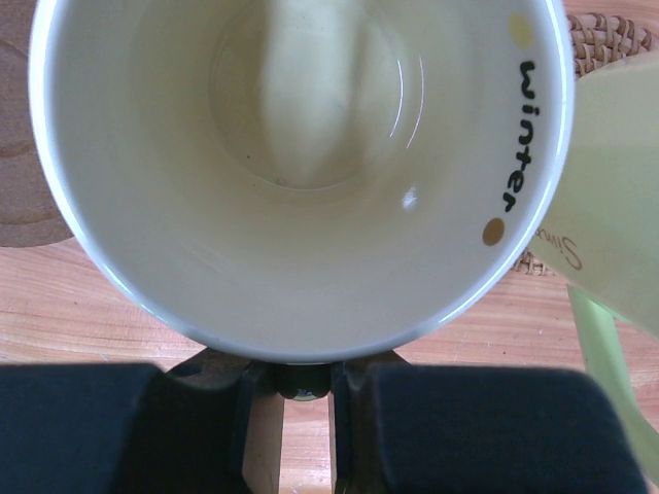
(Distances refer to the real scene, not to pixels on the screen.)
measured distance the spot at pixel (428, 197) to the spot at pixel (486, 183):
2.0 centimeters.
the spot at pixel (486, 183) distance from viewpoint:
8.6 centimeters.
the spot at pixel (248, 95) distance to camera:
14.3 centimeters.
sensor-to-spot at pixel (616, 306) distance:
10.2 centimeters.
camera range to the spot at pixel (297, 58):
14.2 centimeters.
the spot at pixel (268, 456) z-depth:
6.2 centimeters.
